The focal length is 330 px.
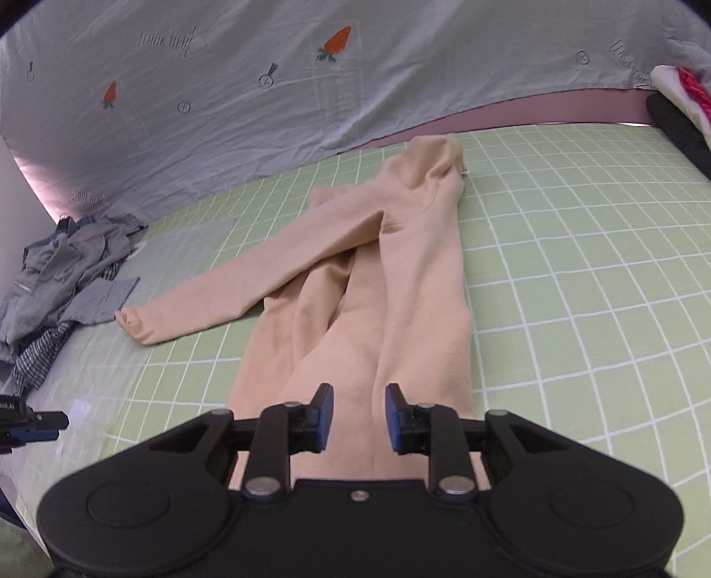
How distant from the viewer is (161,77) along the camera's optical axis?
42.0 centimetres

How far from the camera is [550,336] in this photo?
8.17 inches

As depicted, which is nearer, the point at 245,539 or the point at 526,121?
the point at 245,539

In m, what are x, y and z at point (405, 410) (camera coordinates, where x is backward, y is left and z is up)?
(-0.099, -0.013, -0.032)

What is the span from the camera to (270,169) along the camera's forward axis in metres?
0.566

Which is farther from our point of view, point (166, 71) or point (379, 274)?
point (166, 71)

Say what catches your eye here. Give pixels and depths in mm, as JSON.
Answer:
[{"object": "green grid mat", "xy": [578, 249], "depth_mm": 250}]

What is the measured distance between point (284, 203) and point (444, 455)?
46.3 centimetres

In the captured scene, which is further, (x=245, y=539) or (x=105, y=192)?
(x=105, y=192)

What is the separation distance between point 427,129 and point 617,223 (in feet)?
1.155

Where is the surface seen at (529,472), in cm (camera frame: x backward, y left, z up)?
(-5.5, -3.4, -3.3)

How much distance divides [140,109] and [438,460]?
2.490 ft

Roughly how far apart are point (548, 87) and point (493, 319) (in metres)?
0.489

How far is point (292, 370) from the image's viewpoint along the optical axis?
0.798 ft

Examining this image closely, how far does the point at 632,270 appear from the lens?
21.6 cm

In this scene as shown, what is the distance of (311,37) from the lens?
38.7cm

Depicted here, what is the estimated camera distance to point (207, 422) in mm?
81

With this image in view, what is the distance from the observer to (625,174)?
11.95 inches
